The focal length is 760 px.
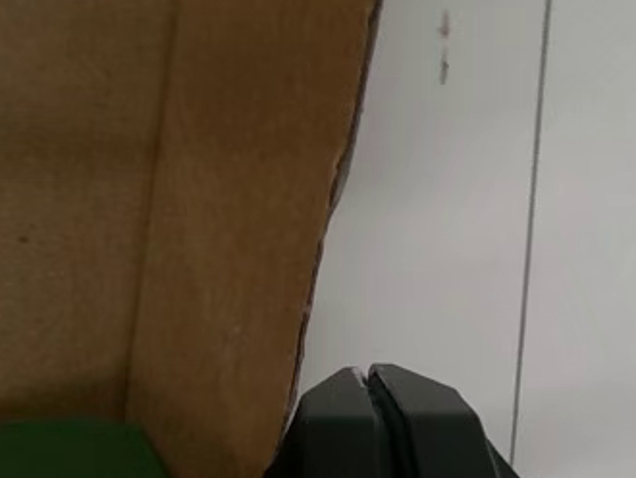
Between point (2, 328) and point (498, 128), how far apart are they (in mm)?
90

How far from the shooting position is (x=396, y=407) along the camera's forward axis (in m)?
0.079

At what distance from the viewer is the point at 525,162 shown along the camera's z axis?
143 mm

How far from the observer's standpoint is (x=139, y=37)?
11.3 centimetres

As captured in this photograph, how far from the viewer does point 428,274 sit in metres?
0.136

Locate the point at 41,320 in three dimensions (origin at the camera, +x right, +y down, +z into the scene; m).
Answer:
(-0.042, 0.012, 0.113)

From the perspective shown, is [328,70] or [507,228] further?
[507,228]

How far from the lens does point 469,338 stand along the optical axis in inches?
5.70

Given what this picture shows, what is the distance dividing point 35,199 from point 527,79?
3.41 inches

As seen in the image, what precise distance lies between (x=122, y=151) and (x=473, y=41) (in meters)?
0.061

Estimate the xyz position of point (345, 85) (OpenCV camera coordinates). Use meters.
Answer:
(0.003, -0.015, 0.076)

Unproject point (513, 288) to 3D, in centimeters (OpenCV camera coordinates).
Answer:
(3.8, 1.0, 14.8)

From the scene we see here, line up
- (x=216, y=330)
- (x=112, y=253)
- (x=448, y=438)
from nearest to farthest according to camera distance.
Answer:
(x=448, y=438) < (x=216, y=330) < (x=112, y=253)

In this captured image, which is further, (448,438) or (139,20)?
(139,20)

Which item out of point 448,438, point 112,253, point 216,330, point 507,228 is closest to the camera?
point 448,438

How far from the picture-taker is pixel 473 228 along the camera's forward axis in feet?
0.457

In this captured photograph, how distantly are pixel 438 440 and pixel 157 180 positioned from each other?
0.208 ft

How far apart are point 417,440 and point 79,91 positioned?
0.071 meters

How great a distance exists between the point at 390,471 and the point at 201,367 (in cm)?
3.5

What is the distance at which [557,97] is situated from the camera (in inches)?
5.67

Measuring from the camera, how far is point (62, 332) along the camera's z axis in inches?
4.50

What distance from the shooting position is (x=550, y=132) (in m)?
0.145
